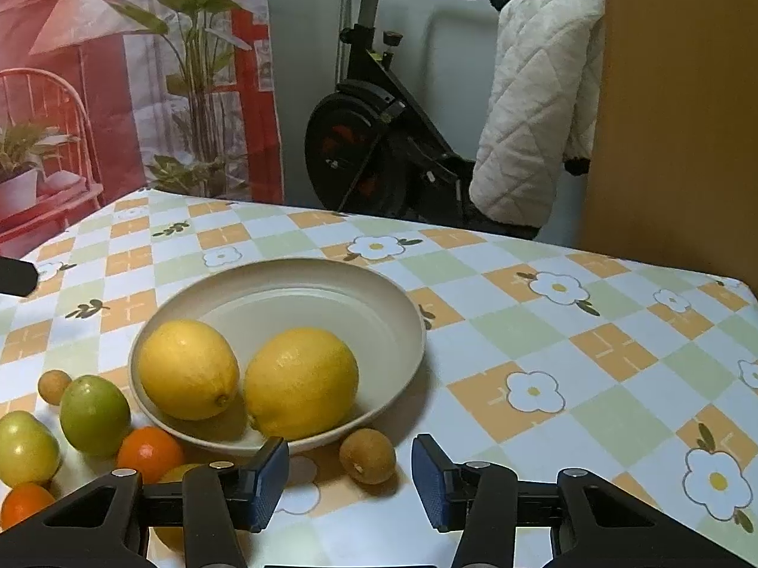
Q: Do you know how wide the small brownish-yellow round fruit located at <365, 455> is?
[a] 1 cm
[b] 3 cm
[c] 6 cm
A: [b]
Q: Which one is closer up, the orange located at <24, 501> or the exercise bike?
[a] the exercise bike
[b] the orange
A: [b]
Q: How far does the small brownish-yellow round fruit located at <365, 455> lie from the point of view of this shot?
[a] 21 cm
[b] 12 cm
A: [a]
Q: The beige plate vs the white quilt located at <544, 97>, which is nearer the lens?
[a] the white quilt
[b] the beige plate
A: [b]
